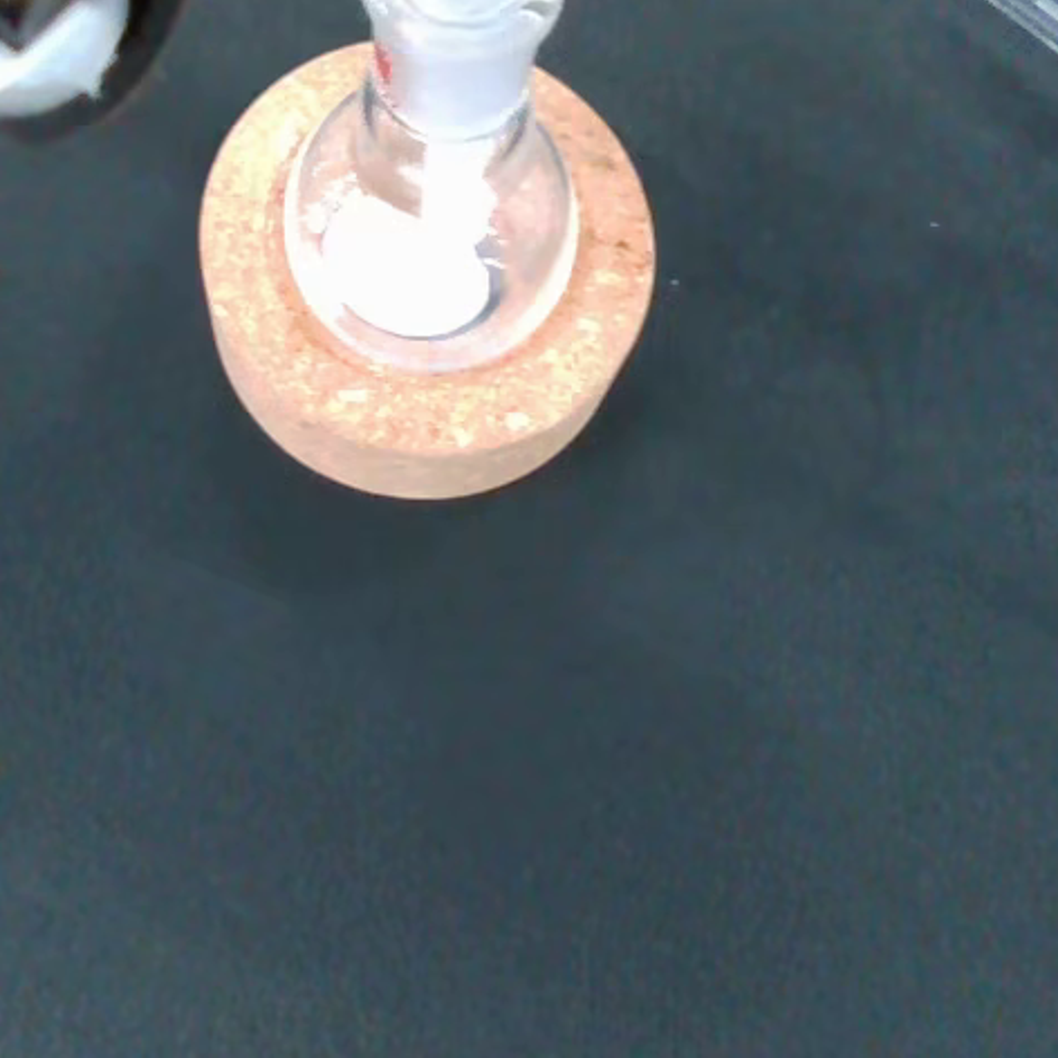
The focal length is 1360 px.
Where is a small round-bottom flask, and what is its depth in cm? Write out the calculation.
Pixel: (431, 211)
Edges: (290, 177), (568, 177)
Apparent span = 568 - 290 = 278 px
Real span ≈ 4.6 cm
Distance from the camera = focal length * real span / apparent span = 1360 * 4.6 / 278 = 22.5 cm
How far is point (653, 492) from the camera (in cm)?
25.7
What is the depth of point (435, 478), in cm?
23.9
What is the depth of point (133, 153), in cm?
26.5
